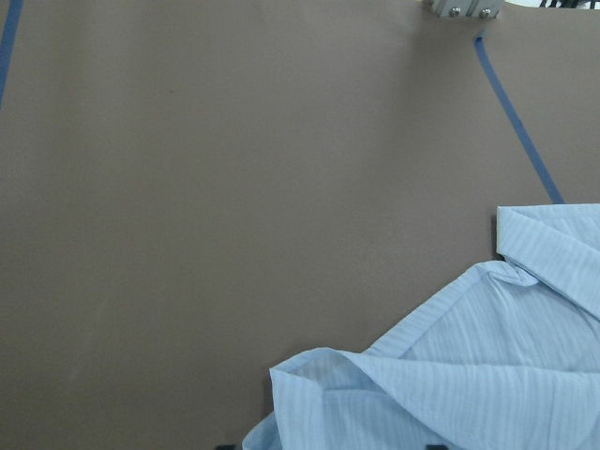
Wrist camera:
State how much farther from the camera the spot at (341, 79) is than the spot at (55, 284). Measure in inches. Tell me briefly. Depth difference is 4.5 inches.
State how much farther from the camera the spot at (472, 91) is than the spot at (543, 274). Measure in inches. Tell me briefly. Depth difference is 3.4 inches.
State how much farther from the camera the spot at (518, 76) is than the spot at (21, 107). Measure in inches. Tell me briefly. Depth difference is 3.7 inches.
Give the 3D distance separating the spot at (472, 91) and the spot at (55, 284). Measure in inches. Tell me briefly. approx 13.7 inches
What's the camera's distance to the spot at (97, 160), in inches? Tell me briefly. 11.4 inches.
